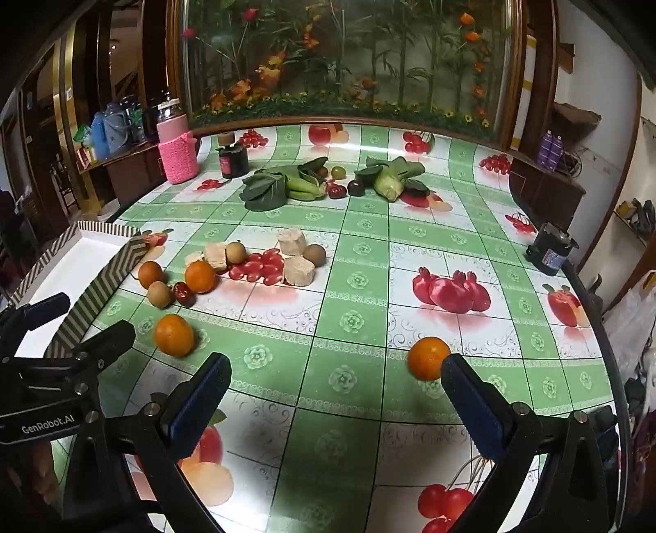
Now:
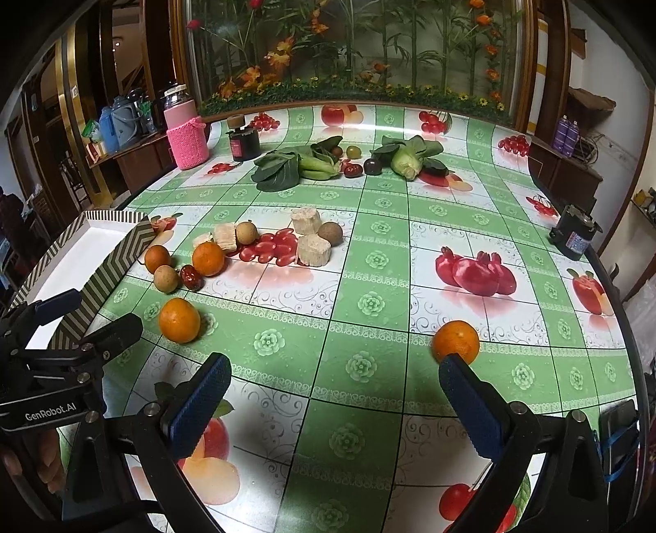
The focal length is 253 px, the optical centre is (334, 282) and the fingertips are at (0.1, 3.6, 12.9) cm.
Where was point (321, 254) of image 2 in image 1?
[305, 275]
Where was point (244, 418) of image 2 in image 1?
[236, 426]
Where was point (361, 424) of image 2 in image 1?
[343, 431]
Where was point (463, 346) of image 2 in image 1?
[436, 360]
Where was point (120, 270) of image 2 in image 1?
[114, 283]
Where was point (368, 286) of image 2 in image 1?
[349, 305]
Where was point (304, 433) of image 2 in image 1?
[291, 439]
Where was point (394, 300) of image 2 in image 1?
[373, 318]
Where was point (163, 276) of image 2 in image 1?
[157, 292]
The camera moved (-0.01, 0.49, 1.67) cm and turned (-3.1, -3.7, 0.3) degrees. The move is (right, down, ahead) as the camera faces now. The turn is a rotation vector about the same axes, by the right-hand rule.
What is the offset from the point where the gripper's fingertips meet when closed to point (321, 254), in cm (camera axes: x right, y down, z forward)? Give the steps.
In image 1: (305, 275)
Lens distortion: small
With the camera's turn undone = (305, 275) rotated by (3.1, 3.7, -0.3) degrees = (321, 261)
Disparity in y = 261 - 254 = 7 px, too small to triangulate
Depth by eye ≈ 21.1 cm
Right of the camera = (x - centre x) * depth / focal length = (321 - 334) * 21.1 / 253 = -1.1 cm
Down from the camera = (y - centre y) * depth / focal length = (254 - 282) * 21.1 / 253 = -2.3 cm
From the fingertips = (right, down, depth) - fingertips = (-1.1, -2.3, 21.1) - (0.1, 3.6, 12.9) = (-1.2, -5.9, 8.2) cm
Between the fingers? no
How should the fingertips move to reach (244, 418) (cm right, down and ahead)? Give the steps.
In image 1: (236, 426)
Lens distortion: too large to triangulate
Depth by eye ≈ 13.3 cm
Right of the camera ≈ -5.6 cm
Down from the camera ≈ 8.5 cm
From the fingertips = (right, down, depth) - fingertips = (-5.6, 8.5, 13.3) - (0.1, 3.6, 12.9) = (-5.7, 4.9, 0.4) cm
Between the fingers? no
